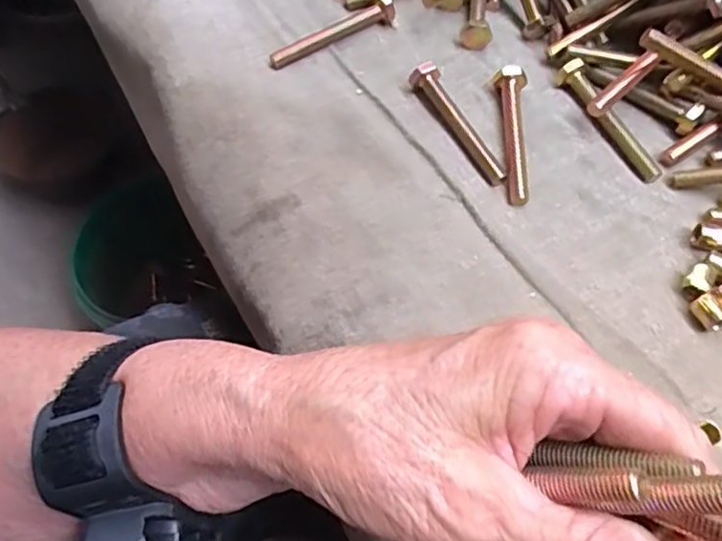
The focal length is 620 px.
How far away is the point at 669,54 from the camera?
0.824ft

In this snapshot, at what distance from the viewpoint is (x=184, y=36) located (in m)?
0.294

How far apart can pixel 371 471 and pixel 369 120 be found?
169mm

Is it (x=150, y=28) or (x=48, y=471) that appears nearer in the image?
(x=48, y=471)

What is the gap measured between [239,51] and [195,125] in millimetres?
46

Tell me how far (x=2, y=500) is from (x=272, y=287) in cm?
11.9

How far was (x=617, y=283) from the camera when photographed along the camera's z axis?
0.238 metres

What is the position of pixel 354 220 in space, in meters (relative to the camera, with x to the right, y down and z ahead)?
(-0.002, -0.020, 0.247)

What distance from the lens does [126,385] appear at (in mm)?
190

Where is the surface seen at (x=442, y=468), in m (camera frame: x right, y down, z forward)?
(0.018, 0.044, 0.140)

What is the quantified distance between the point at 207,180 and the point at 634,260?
0.590 ft

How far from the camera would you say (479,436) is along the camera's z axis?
144 millimetres

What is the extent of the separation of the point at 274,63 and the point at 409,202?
0.329 feet

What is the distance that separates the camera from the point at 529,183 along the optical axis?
259 millimetres

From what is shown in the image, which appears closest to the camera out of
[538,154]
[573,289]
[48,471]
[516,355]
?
[516,355]

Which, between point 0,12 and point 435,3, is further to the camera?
point 0,12

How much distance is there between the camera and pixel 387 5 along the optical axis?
0.963 feet

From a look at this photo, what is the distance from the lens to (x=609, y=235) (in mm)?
247

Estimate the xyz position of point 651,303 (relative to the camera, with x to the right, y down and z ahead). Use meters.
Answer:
(0.108, 0.012, 0.232)

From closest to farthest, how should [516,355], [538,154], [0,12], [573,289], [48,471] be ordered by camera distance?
[516,355], [48,471], [573,289], [538,154], [0,12]

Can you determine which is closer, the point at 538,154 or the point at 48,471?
the point at 48,471

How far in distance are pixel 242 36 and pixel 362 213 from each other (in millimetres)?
119

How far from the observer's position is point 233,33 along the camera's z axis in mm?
297
